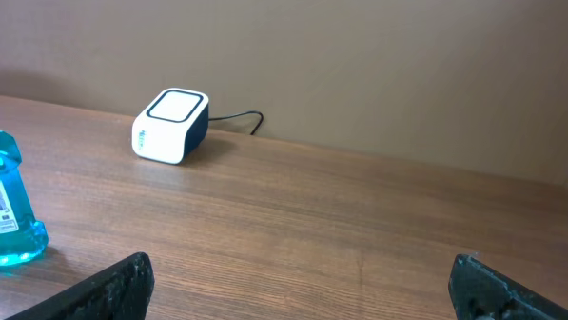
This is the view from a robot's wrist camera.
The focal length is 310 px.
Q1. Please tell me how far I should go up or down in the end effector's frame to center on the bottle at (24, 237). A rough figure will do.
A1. It's 12 centimetres down.

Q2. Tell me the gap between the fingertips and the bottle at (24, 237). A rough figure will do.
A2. That's about 32 centimetres.

